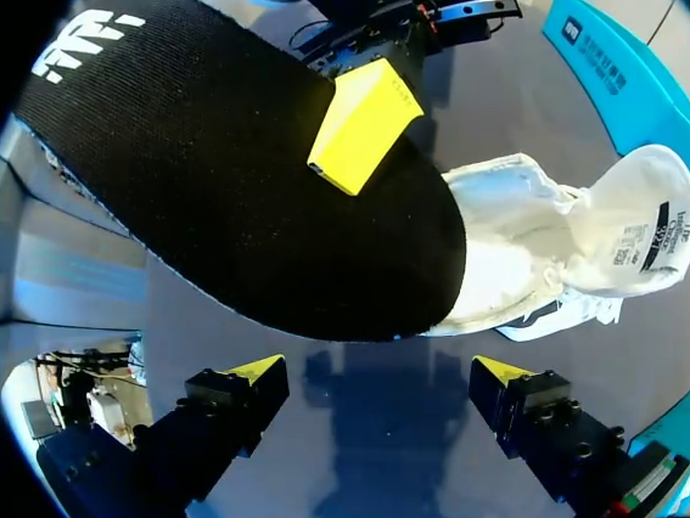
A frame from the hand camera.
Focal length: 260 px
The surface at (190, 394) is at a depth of 7cm.
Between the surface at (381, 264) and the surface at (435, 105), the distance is 25cm.
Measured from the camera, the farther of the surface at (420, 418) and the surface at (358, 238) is the surface at (420, 418).
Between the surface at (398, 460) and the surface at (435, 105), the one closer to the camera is the surface at (398, 460).
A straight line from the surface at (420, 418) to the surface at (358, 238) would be 18cm long.
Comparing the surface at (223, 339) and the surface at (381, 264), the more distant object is the surface at (223, 339).
